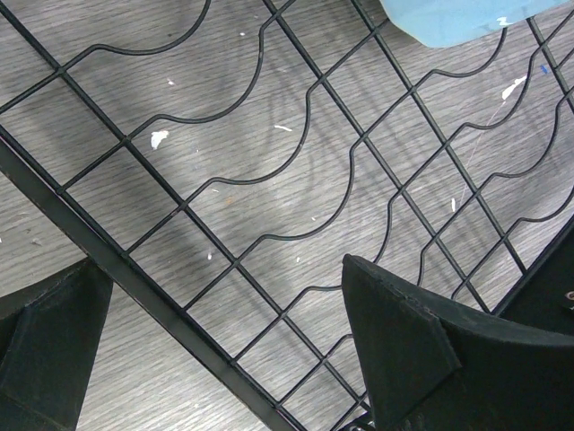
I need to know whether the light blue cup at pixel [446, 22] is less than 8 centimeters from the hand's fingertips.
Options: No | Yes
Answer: No
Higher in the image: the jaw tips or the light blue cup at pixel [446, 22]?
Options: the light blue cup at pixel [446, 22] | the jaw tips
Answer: the light blue cup at pixel [446, 22]
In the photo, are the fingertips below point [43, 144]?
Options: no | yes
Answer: yes
